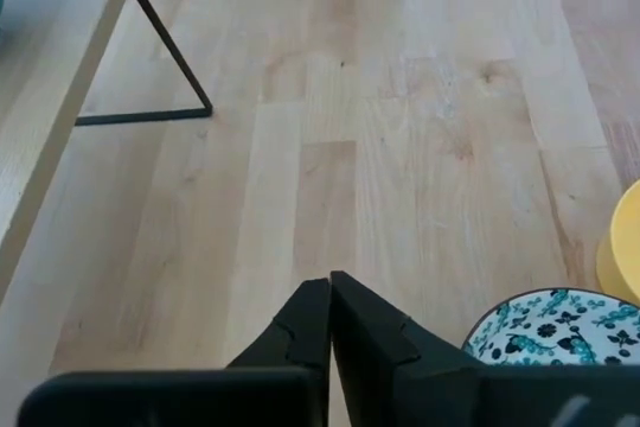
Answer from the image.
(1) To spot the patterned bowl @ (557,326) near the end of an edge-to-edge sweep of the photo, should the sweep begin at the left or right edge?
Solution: left
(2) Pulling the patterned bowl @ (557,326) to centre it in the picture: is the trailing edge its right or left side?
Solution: right
